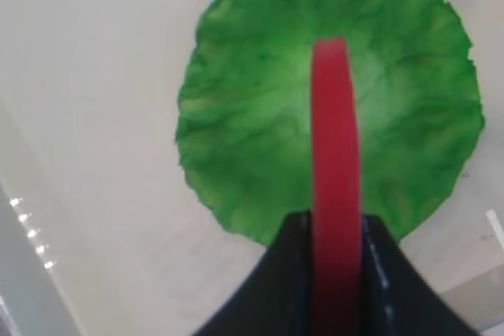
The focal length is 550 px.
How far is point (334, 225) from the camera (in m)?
0.09
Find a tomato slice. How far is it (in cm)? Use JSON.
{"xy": [336, 136], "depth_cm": 9.8}
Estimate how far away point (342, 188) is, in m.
0.10
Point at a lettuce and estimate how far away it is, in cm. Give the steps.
Pixel: (250, 124)
Edge pixels: (178, 101), (481, 96)
Size in the image = √((481 - 178)² + (101 - 96)²) = 303 px
Actual size ≈ 11.8 cm
Depth = focal length · actual size / size in the image = 550 · 11.8 / 303 = 21.4 cm
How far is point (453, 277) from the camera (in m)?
0.25
